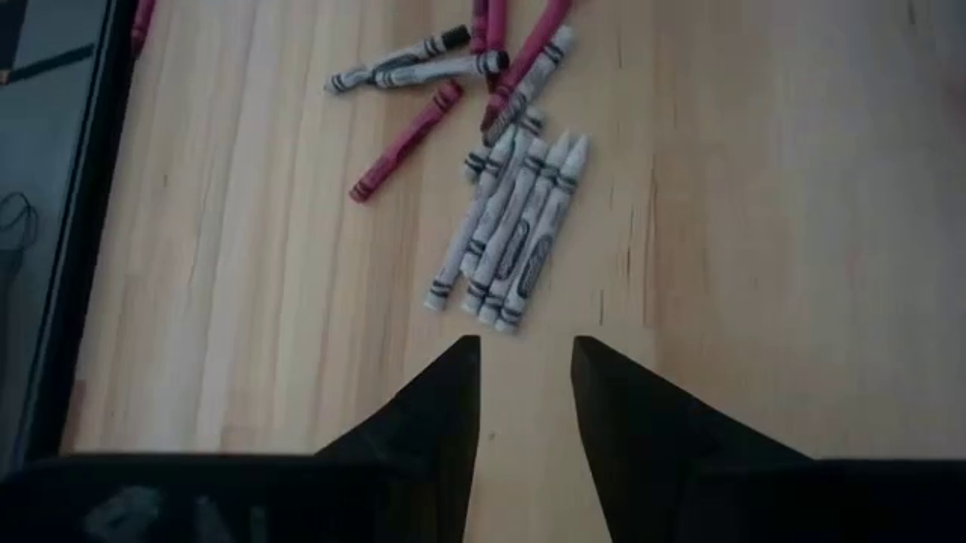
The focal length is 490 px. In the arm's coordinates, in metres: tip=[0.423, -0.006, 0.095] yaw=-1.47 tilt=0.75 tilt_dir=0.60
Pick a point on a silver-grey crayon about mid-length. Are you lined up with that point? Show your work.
Silver-grey crayon about mid-length: pixel (438, 294)
Where the gripper would land if it went straight down: (610, 386)
Offset right in the image ≈ -0.072 m
Offset up in the image ≈ 0.042 m
Image right, in the arm's axes = (cos(yaw), sin(yaw)) = (cos(-1.47), sin(-1.47)) = (0.101, -0.995)
Image up, in the arm's axes = (-sin(yaw), cos(yaw)) = (0.995, 0.101)
Move = offset right * image right + offset up * image up = -0.072 * (0.101, -0.995) + 0.042 * (0.995, 0.101) = (0.035, 0.076) m
Target = tip + move = (0.423, -0.006) + (0.035, 0.076) = (0.458, 0.070) m
Distance to move = sqrt(0.035^2 + 0.076^2) = 0.084 m
Lined up (within 0.02 m)? 0.084 >= 0.02, so no
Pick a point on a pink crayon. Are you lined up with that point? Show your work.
Pink crayon: pixel (548, 23)
Where the gripper would land if it went straight down: (610, 386)
Offset right in the image ≈ -0.012 m
Offset up in the image ≈ 0.164 m
Image right, in the arm's axes = (cos(yaw), sin(yaw)) = (cos(-1.47), sin(-1.47)) = (0.101, -0.995)
Image up, in the arm's axes = (-sin(yaw), cos(yaw)) = (0.995, 0.101)
Move = offset right * image right + offset up * image up = -0.012 * (0.101, -0.995) + 0.164 * (0.995, 0.101) = (0.162, 0.029) m
Target = tip + move = (0.423, -0.006) + (0.162, 0.029) = (0.585, 0.023) m
Distance to move = sqrt(0.162^2 + 0.029^2) = 0.165 m
Lined up (within 0.02 m)? 0.165 >= 0.02, so no
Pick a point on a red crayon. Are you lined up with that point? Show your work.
Red crayon: pixel (447, 95)
Where the gripper would land if it went straight down: (610, 386)
Offset right in the image ≈ -0.066 m
Offset up in the image ≈ 0.142 m
Image right, in the arm's axes = (cos(yaw), sin(yaw)) = (cos(-1.47), sin(-1.47)) = (0.101, -0.995)
Image up, in the arm's axes = (-sin(yaw), cos(yaw)) = (0.995, 0.101)
Move = offset right * image right + offset up * image up = -0.066 * (0.101, -0.995) + 0.142 * (0.995, 0.101) = (0.135, 0.080) m
Target = tip + move = (0.423, -0.006) + (0.135, 0.080) = (0.558, 0.074) m
Distance to move = sqrt(0.135^2 + 0.080^2) = 0.157 m
Lined up (within 0.02 m)? 0.157 >= 0.02, so no
